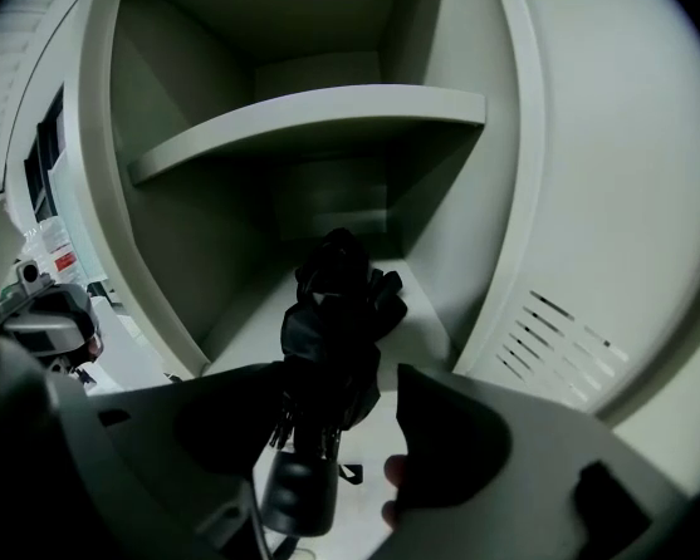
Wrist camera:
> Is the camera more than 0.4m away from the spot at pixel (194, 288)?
No.
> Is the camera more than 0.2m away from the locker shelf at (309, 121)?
No.
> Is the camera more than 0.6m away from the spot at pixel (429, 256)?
No.
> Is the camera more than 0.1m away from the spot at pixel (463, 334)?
Yes.
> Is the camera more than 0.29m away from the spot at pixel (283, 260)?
Yes.
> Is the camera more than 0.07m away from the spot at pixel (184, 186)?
Yes.
